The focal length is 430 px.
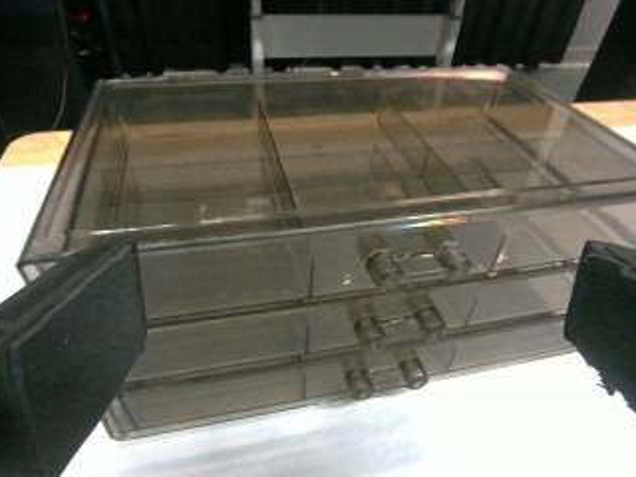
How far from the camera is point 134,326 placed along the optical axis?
8.3 centimetres

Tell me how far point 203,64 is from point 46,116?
90.9cm

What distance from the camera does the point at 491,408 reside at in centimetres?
20.0

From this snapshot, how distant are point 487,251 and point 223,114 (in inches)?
5.41

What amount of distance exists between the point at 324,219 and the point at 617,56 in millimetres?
1403

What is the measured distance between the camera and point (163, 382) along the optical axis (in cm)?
16.2

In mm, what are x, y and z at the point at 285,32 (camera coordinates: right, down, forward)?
(-120, -748, 1563)

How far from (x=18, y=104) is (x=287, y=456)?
1.40 m

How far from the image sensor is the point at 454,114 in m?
0.24

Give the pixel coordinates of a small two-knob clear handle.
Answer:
[414,261]

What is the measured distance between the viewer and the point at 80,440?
0.220ft

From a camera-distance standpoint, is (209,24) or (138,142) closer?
(138,142)

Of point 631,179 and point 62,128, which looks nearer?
point 631,179

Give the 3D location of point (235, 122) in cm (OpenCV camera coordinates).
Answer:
(-4.1, -5.7, 21.1)

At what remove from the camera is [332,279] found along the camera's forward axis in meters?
0.15

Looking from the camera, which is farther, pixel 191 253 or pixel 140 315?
pixel 191 253

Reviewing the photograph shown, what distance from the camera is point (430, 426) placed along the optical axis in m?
0.19

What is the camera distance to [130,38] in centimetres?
184.5
